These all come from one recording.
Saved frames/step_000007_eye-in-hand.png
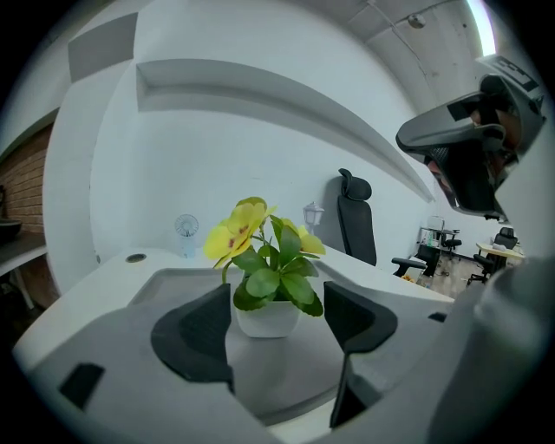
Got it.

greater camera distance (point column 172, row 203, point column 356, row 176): Point column 356, row 176
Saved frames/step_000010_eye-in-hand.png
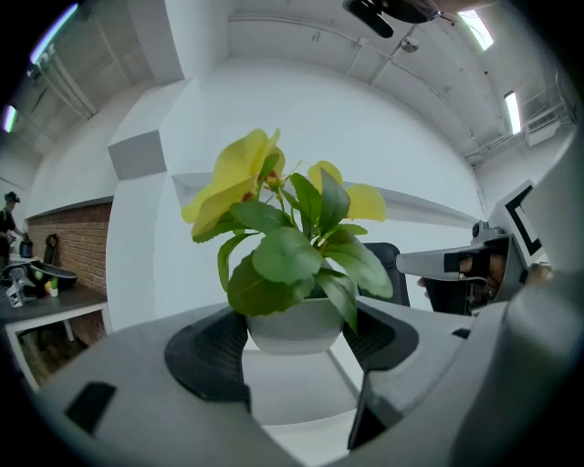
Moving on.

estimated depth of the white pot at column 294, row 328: 2.6 inches
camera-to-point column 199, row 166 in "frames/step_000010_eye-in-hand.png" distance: 21.7 inches
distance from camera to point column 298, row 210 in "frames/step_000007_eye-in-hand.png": 26.6 inches
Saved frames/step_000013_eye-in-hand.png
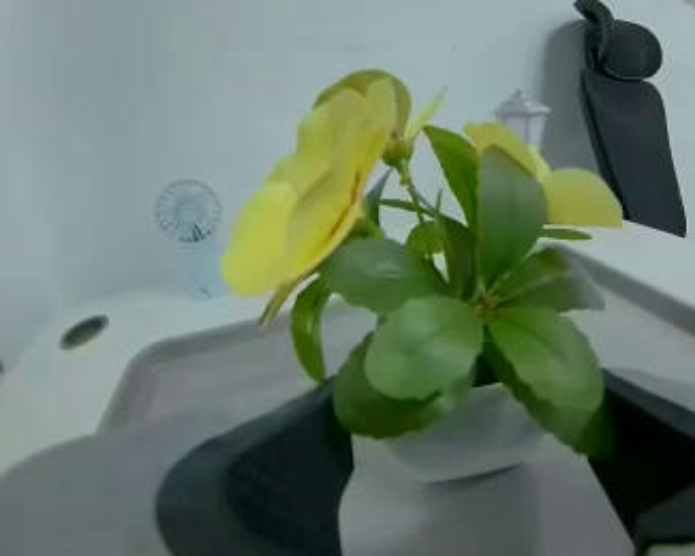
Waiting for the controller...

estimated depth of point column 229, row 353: 10.4 inches
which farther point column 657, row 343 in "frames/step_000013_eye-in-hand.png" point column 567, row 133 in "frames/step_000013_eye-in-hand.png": Point column 567, row 133 in "frames/step_000013_eye-in-hand.png"
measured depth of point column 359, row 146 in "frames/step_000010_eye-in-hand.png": 30.0 inches
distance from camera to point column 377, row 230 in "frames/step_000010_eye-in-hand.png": 34.1 inches
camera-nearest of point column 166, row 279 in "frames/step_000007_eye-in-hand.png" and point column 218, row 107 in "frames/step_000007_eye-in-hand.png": Point column 166, row 279 in "frames/step_000007_eye-in-hand.png"
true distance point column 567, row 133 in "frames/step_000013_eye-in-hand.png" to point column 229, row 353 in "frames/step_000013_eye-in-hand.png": 29.7 inches
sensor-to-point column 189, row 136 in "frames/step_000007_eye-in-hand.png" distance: 16.7 inches
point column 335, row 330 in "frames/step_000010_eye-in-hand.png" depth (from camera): 2.7 inches
